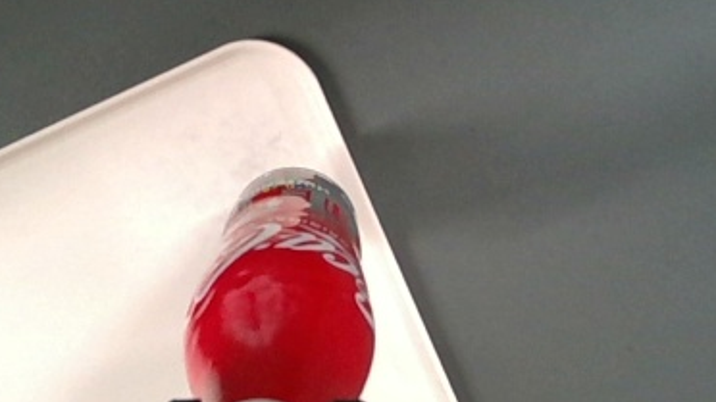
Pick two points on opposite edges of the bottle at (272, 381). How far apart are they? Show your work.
True size ≈ 3.9 cm
Endpoints: (189, 381), (362, 383)
Apparent size = √((362 - 189)² + (383 - 381)²) = 173 px
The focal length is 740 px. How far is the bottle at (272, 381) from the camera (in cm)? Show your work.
Distance = focal length · true size / apparent size = 740 · 3.9 / 173 = 16.7 cm
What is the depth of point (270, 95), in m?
0.359
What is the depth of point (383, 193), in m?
0.365
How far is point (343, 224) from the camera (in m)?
0.236
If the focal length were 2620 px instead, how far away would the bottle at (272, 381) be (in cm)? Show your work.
Distance = focal length · true size / apparent size = 2620 · 3.9 / 173 = 59.1 cm
